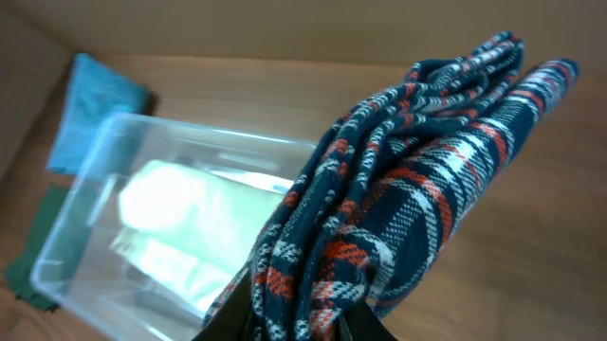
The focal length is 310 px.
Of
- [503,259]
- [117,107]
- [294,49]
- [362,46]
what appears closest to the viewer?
[503,259]

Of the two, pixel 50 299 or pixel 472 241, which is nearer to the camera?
pixel 472 241

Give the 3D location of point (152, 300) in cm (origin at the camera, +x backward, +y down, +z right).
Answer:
(-46.0, 19.8, -22.4)

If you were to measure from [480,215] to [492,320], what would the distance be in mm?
118

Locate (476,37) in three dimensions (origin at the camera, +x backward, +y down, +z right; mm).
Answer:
(-380, -165, 219)

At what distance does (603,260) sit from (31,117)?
1190mm

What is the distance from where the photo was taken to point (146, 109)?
675mm

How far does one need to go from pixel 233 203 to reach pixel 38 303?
463 millimetres

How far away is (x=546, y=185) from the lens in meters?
0.362

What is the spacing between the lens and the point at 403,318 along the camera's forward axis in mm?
368

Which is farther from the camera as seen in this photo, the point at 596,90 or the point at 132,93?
the point at 132,93

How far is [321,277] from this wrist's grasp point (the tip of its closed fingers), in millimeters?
25

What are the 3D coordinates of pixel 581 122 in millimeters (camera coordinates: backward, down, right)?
(-371, -57, 342)

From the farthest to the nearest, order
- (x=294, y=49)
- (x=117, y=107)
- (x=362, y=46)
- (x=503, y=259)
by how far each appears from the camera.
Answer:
(x=117, y=107)
(x=294, y=49)
(x=362, y=46)
(x=503, y=259)

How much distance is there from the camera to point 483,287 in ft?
1.149

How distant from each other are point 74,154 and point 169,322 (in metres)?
0.408

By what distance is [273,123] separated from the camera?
0.537m

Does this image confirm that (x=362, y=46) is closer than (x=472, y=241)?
No

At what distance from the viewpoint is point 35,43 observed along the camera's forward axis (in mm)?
802

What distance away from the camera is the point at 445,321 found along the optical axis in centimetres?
35.2

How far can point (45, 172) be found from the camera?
0.725 meters

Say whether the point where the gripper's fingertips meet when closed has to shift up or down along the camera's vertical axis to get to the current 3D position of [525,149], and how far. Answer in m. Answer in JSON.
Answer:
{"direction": "up", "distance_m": 0.060}

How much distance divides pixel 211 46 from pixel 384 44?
1.158ft

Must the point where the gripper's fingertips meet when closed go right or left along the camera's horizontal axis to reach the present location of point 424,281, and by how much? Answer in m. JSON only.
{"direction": "right", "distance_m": 0.151}

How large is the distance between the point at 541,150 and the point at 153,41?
732 mm

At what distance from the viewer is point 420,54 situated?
443 millimetres

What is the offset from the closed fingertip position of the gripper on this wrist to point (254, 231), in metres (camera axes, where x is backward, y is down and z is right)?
(-0.311, 0.047, -0.060)
